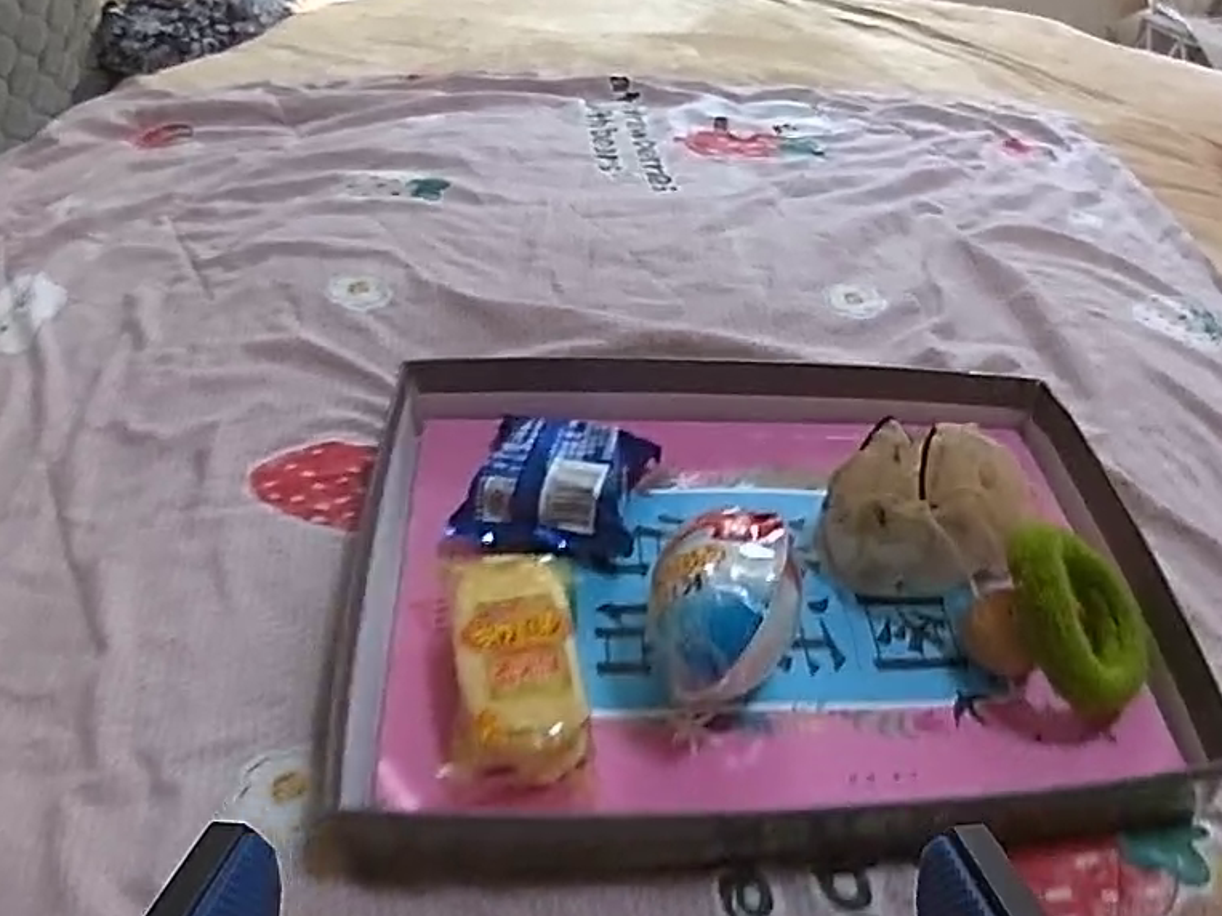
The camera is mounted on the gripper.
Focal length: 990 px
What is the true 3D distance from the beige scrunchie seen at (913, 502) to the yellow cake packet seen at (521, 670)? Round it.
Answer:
About 16 centimeters
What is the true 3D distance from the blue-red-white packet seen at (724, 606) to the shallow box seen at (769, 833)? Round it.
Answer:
About 7 centimeters
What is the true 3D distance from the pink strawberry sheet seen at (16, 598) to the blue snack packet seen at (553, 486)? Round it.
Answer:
About 22 centimeters
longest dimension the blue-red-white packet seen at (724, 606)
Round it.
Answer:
About 7 centimeters
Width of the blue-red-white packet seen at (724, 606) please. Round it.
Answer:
About 5 centimeters
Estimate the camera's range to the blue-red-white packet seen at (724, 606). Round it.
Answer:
About 30 centimeters
